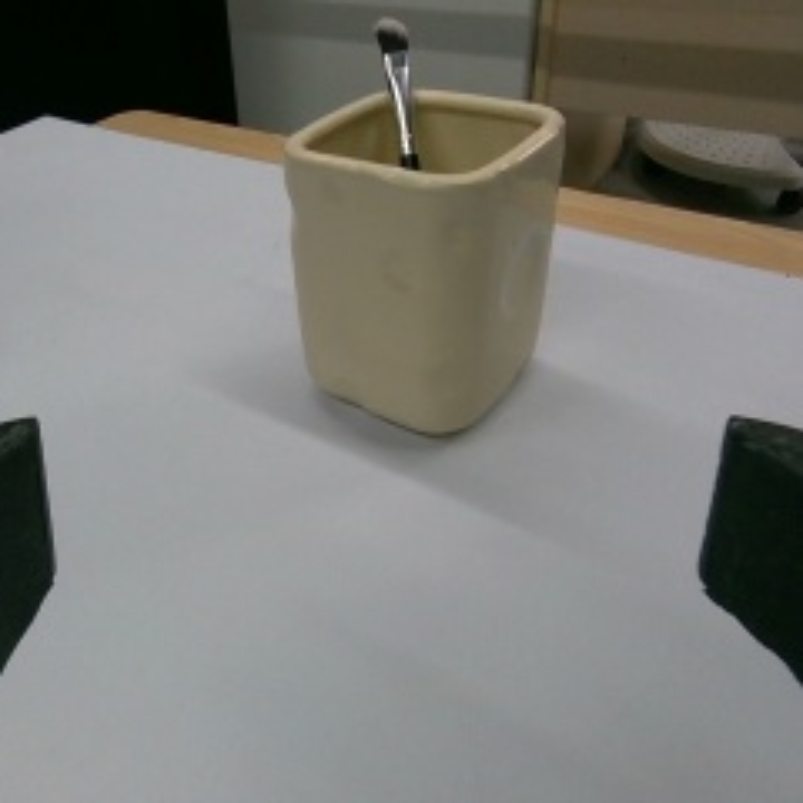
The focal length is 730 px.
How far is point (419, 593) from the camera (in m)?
0.229
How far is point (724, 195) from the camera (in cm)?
173.0
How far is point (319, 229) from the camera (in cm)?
25.1
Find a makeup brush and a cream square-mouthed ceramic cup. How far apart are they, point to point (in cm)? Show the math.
Makeup brush: at (393, 38), depth ≈ 28.0 cm
Cream square-mouthed ceramic cup: at (423, 242), depth ≈ 22.6 cm
Gap across the image ≈ 9.1 cm
Depth gap = 28.0 - 22.6 = 5.4 cm
Total distance = √(gap across the image² + depth gap²) = √(9.1² + 5.4²) = 10.6 cm
